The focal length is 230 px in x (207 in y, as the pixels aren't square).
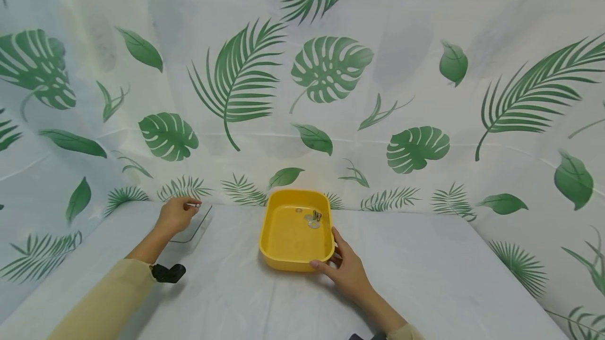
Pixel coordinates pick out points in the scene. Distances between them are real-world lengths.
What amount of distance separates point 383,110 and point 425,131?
116 mm

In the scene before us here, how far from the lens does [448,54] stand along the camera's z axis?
41.2cm

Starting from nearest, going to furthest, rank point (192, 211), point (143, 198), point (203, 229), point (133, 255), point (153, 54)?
point (133, 255) < point (153, 54) < point (192, 211) < point (203, 229) < point (143, 198)

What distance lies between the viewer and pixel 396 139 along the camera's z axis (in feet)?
1.714

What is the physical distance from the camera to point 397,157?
0.557m

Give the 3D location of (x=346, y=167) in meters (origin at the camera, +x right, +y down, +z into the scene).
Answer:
(0.138, -0.007, 0.587)

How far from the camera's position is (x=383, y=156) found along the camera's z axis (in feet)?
1.828

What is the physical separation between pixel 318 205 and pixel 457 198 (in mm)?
401

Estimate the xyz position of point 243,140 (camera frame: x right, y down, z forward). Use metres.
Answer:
(-0.120, -0.081, 0.551)

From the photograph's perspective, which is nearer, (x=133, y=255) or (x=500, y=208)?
(x=133, y=255)

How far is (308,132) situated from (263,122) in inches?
4.18

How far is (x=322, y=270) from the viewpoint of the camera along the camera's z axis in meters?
0.445

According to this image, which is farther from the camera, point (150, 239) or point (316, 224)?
point (316, 224)

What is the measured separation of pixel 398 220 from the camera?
2.140 feet

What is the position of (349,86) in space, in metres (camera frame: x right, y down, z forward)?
(0.112, -0.186, 0.457)

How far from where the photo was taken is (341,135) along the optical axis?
1.722 feet

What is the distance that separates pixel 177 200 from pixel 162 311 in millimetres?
237

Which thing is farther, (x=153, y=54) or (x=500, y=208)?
(x=500, y=208)

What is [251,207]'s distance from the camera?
0.680 meters

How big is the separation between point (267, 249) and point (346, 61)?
1.560 feet

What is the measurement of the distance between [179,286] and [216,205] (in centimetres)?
26.0

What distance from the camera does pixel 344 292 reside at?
1.414 feet

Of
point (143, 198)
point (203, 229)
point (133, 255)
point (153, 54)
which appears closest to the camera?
point (133, 255)
